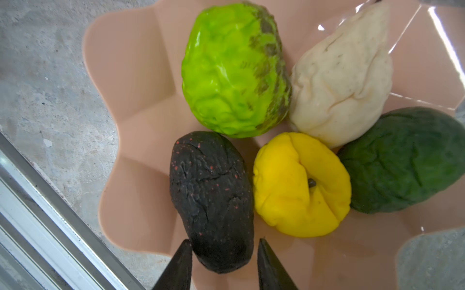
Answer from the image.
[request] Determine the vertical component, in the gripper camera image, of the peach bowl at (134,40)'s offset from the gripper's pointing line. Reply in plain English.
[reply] Go 10.2 centimetres up.
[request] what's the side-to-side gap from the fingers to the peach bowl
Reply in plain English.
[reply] My estimate is 5.3 centimetres left.
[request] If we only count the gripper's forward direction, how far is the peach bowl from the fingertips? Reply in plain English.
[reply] It's 5.7 centimetres.
